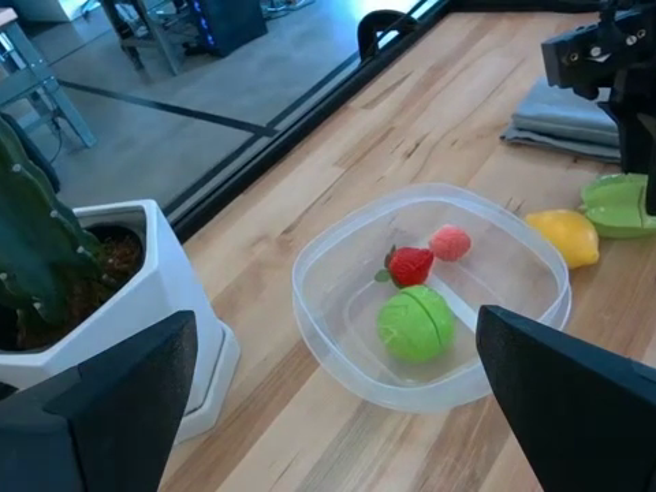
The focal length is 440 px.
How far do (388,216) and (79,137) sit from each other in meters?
3.15

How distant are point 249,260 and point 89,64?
193.78 inches

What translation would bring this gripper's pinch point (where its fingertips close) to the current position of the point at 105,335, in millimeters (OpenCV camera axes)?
(-125, 30, 126)

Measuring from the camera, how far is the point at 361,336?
34.7 cm

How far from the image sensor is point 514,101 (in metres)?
0.53

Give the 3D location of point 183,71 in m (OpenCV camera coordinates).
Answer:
(-1.187, -1.431, 3.552)

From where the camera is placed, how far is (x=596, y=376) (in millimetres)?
72

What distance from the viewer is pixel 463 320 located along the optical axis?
33.4 centimetres

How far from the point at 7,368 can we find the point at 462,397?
251 millimetres

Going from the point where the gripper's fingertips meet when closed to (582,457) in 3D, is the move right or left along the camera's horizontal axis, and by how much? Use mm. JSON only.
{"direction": "right", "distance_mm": 40}

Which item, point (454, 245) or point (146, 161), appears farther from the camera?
point (146, 161)

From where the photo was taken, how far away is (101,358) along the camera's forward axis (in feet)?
0.24

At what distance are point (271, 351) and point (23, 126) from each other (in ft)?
10.46

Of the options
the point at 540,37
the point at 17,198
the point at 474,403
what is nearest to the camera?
the point at 17,198

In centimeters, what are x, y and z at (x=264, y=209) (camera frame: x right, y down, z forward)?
(-7.2, -4.0, 49.4)

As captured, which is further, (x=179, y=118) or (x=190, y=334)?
(x=179, y=118)

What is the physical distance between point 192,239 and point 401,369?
281 mm

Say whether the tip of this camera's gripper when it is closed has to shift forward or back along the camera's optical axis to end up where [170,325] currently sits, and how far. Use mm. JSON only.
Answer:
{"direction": "back", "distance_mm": 18}

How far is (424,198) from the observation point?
0.38 meters

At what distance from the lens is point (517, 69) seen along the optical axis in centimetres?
57.7

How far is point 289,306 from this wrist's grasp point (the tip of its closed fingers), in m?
0.28

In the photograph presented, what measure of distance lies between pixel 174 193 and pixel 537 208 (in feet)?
7.09

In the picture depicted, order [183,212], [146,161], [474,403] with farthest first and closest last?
1. [146,161]
2. [183,212]
3. [474,403]

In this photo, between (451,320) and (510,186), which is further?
(510,186)

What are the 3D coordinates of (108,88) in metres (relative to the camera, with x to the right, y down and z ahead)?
(-1.926, -1.386, 3.736)

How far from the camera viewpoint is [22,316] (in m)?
0.25

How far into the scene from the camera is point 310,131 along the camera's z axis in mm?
588
